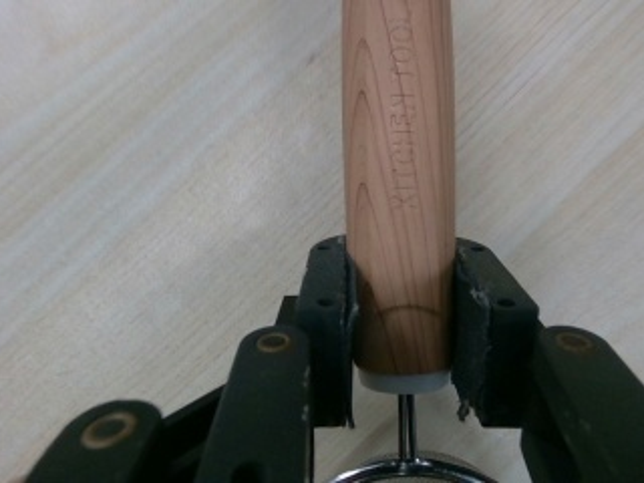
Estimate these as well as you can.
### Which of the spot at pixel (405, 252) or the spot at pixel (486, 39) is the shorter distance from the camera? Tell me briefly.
The spot at pixel (405, 252), it seems.

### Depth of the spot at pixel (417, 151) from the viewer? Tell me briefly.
About 82 millimeters from the camera.

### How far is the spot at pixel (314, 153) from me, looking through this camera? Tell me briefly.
Somewhere near 127 millimeters.

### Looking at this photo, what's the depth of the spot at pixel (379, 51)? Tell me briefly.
Somewhere near 82 millimeters.

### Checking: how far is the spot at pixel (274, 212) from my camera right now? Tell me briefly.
That's 128 millimeters.

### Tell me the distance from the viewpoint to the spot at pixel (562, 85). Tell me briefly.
123 millimeters from the camera.

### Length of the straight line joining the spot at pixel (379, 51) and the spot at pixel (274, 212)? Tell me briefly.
That's roughly 59 millimeters.

